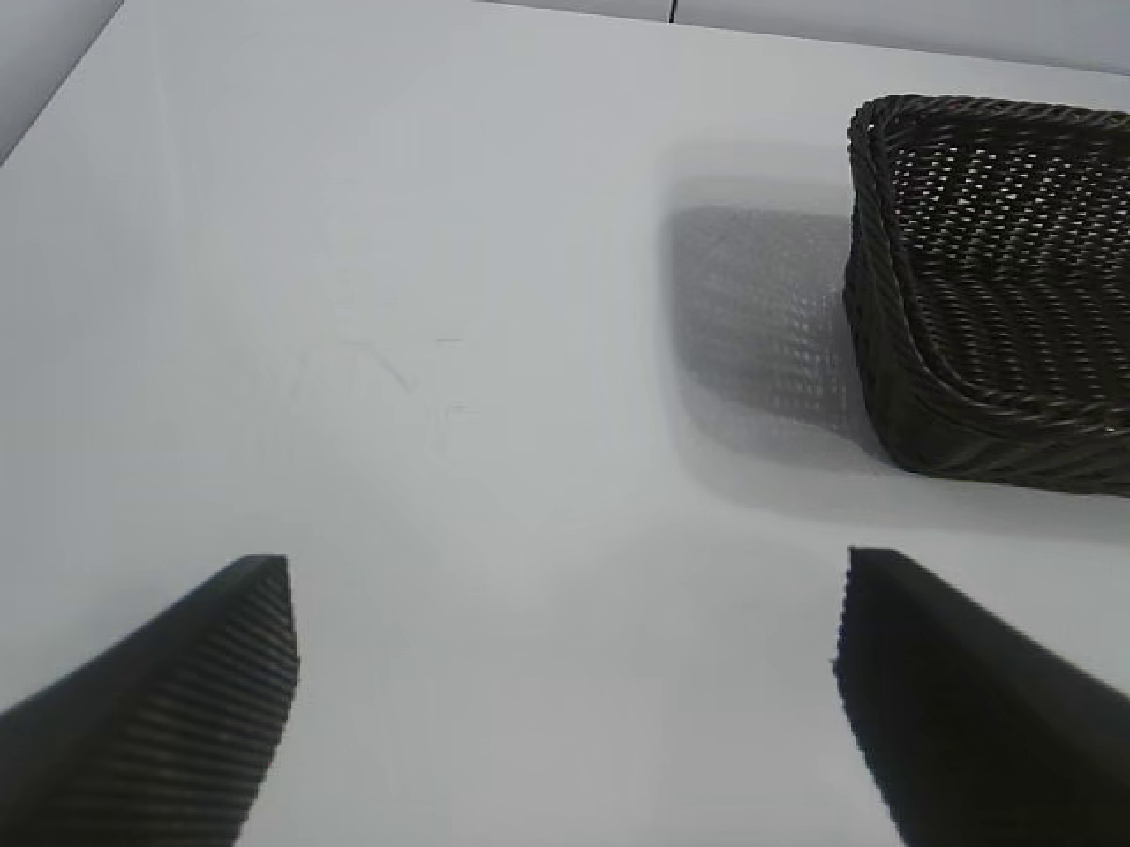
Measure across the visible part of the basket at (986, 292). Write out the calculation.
Physical size ≈ 19.0 cm
Edge pixels: (986, 99), (986, 480)
Size in the image = 480 - 99 = 381 px
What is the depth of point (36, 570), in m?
0.354
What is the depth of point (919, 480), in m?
0.431
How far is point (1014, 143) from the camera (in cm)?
46.4
